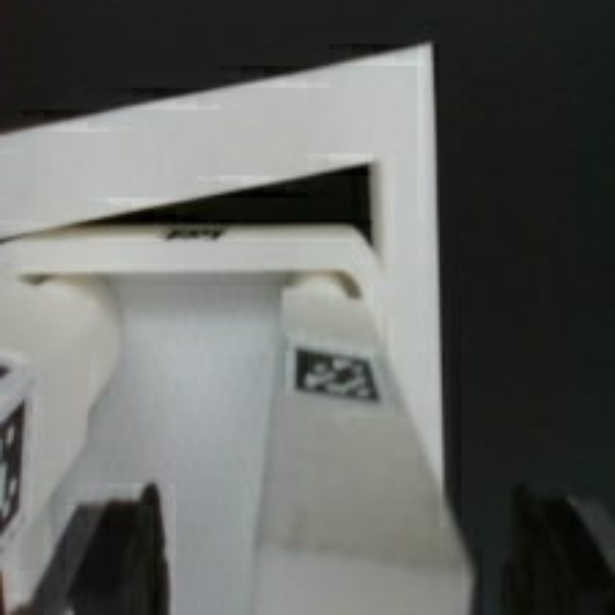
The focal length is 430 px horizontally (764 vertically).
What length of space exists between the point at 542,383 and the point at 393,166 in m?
0.099

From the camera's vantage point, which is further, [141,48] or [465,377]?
[465,377]

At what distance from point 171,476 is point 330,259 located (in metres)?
0.096

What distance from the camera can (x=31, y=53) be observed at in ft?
0.575

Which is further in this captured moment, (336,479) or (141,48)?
(141,48)

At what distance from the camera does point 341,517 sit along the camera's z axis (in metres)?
0.064

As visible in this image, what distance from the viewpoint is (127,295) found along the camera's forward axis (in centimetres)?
18.7

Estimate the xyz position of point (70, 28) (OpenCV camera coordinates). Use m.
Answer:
(-0.097, -0.062, 0.175)

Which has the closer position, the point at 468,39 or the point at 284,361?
the point at 284,361

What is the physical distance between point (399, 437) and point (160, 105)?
0.358 feet

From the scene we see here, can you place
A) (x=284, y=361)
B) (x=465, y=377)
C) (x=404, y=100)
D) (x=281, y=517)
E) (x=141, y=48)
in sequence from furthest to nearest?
(x=465, y=377) → (x=141, y=48) → (x=404, y=100) → (x=284, y=361) → (x=281, y=517)

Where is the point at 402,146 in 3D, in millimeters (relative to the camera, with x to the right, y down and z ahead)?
(32, -31, 155)

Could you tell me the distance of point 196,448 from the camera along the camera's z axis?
196mm

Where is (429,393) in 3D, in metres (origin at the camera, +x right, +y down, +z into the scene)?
(0.045, 0.020, 0.166)

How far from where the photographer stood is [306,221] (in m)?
0.185

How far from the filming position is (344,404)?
92 mm

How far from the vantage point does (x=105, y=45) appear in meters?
0.176

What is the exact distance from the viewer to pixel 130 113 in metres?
0.150

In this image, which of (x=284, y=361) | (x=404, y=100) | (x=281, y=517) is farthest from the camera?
(x=404, y=100)

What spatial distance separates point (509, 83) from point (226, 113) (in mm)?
118

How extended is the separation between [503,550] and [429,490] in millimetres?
161

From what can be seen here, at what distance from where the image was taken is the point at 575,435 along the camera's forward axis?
0.202 metres

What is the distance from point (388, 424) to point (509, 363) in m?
0.131
